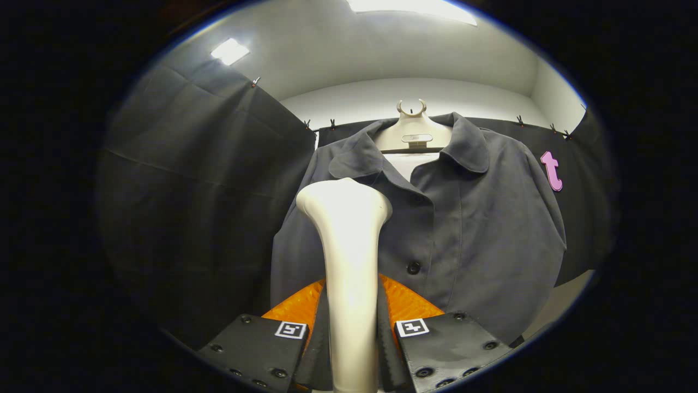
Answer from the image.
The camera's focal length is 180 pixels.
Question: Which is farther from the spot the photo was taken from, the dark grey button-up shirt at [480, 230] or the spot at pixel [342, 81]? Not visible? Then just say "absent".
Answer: spot at pixel [342, 81]

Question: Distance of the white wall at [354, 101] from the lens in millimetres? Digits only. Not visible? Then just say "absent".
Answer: 2135

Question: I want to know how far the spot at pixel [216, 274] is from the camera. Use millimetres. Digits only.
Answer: 489

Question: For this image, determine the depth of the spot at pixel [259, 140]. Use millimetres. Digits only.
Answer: 756

